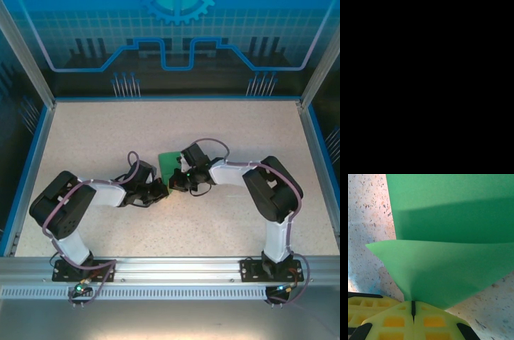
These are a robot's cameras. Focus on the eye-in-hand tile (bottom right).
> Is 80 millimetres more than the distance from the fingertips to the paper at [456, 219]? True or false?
True
